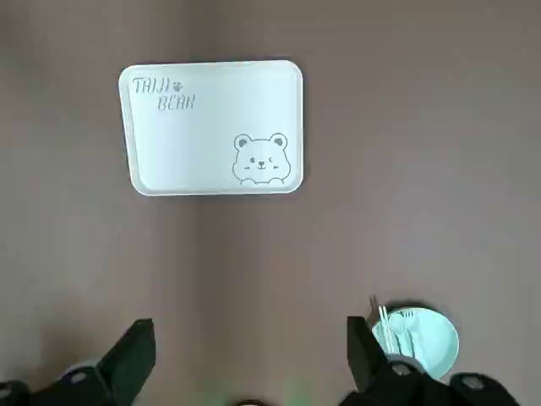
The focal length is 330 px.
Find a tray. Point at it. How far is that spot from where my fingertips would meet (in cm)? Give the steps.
Where the fingertips would meet: at (253, 319), depth ≈ 15.6 cm
Tray: at (211, 127), depth ≈ 56.5 cm
Forward = object depth - fingertip depth = 56.5 - 15.6 = 40.9 cm
Right of the fingertips ≈ -9.5 cm
Down from the fingertips ≈ -18.8 cm
Straight-line distance = sqrt(forward^2 + right^2 + down^2) = sqrt(40.9^2 + (-9.5)^2 + (-18.8)^2) = 46.0 cm
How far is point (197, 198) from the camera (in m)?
0.597
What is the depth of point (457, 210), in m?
0.590
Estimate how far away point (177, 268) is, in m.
0.633
